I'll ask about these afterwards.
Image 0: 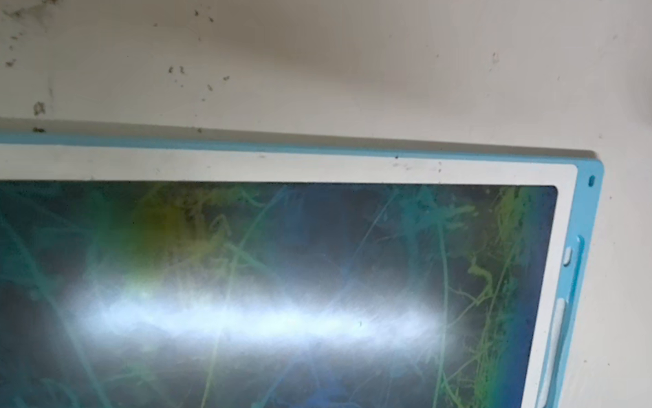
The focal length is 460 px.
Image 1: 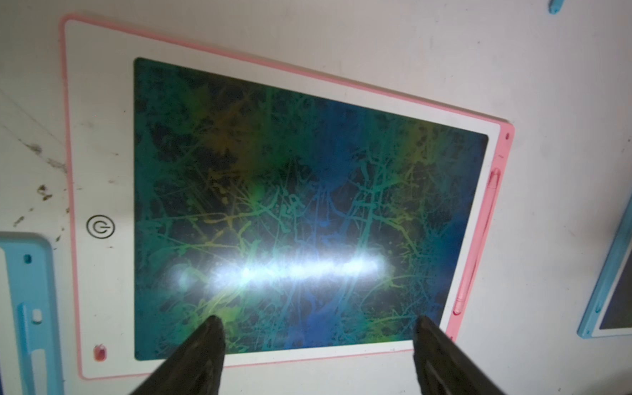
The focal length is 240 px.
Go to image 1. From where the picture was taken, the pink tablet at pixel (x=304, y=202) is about 15.9cm away.
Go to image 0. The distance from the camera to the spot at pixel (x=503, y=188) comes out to 17.5cm.
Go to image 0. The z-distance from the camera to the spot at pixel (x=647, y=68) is 17.8cm.
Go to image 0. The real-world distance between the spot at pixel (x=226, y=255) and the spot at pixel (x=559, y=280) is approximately 14.4cm.
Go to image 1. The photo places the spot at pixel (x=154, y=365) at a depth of 16.1cm.
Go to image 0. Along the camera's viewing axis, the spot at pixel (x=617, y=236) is 19.9cm out.
